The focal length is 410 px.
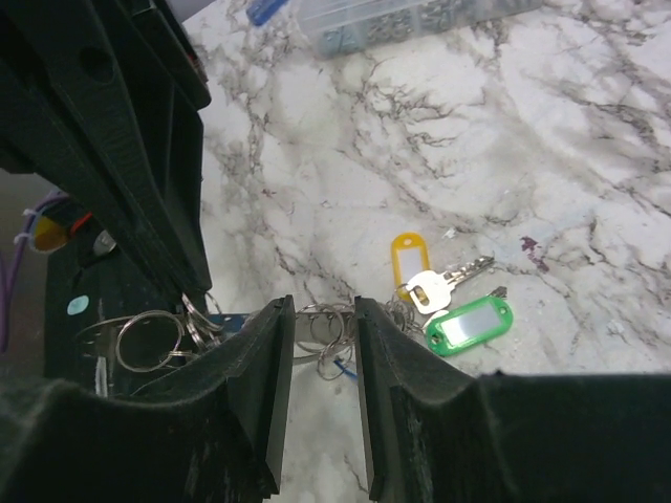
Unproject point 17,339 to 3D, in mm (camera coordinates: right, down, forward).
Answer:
(-289, 76, 365)

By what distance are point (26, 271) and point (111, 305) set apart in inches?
5.61

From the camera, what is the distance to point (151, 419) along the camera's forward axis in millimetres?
43

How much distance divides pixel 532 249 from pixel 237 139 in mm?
274

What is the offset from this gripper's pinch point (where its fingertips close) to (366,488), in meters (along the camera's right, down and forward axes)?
(0.020, 0.102, 0.062)

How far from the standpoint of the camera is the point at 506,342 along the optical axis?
21.8 cm

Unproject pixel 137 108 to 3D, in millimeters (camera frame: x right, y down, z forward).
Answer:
(-75, -55, 152)

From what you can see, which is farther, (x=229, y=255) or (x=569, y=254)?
(x=229, y=255)

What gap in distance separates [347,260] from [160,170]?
0.153 metres

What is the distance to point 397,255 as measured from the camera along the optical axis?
265 millimetres

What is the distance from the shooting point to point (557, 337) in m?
0.210

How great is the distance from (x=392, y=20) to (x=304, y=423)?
1.052ft

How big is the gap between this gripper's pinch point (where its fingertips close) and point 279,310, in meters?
0.025

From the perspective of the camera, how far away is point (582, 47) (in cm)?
28.7

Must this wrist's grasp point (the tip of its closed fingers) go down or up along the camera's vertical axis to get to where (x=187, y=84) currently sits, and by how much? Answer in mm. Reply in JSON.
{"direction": "up", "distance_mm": 89}

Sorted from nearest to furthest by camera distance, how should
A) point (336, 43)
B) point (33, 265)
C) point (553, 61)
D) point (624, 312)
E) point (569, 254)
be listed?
point (624, 312) < point (569, 254) < point (553, 61) < point (336, 43) < point (33, 265)

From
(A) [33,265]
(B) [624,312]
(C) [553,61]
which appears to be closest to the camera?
(B) [624,312]

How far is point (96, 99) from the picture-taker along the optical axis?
11.8cm

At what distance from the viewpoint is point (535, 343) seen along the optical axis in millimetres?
213

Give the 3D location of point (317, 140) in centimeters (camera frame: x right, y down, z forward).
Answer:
(-1.8, -9.5, 34.2)

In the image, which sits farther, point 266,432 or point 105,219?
point 105,219

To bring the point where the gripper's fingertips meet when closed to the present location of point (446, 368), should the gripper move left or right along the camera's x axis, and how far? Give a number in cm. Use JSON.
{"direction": "right", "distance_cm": 2.7}

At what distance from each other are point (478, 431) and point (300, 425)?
0.227 m

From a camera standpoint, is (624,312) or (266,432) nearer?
(266,432)

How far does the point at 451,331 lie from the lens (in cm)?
22.9

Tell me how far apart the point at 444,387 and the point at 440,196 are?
0.721 feet

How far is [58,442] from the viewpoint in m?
0.034
